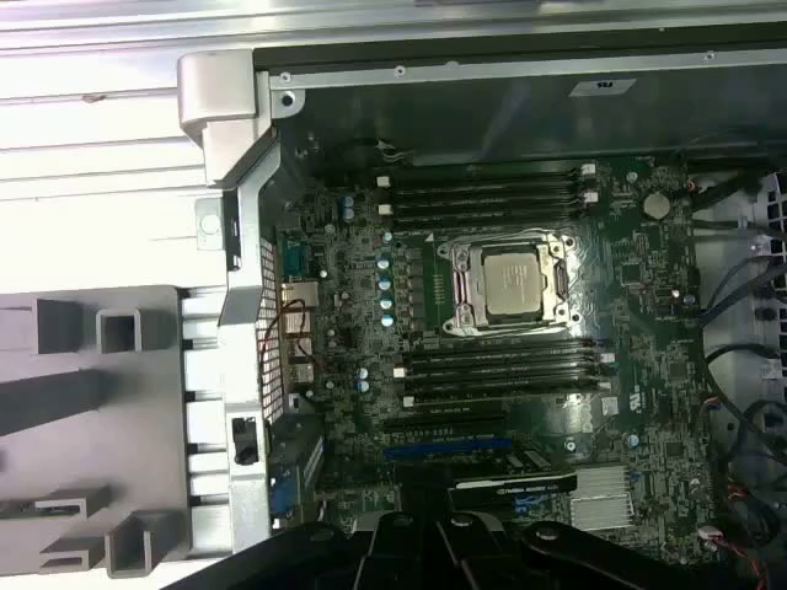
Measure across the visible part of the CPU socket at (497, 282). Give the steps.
Real size ≈ 8.4 cm
Opposite edges: (453, 285), (567, 279)
Size in pixels = √((567 − 453)² + (285 − 279)²) = 114 px
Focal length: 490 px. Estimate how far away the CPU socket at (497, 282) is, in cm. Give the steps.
Distance = focal length × real size / size in pixels = 490 × 8.4 / 114 = 36.1 cm
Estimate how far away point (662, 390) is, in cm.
36.0
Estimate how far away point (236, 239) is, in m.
0.22
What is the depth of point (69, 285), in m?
0.37
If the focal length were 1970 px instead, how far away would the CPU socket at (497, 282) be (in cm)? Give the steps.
Distance = focal length × real size / size in pixels = 1970 × 8.4 / 114 = 145.2 cm
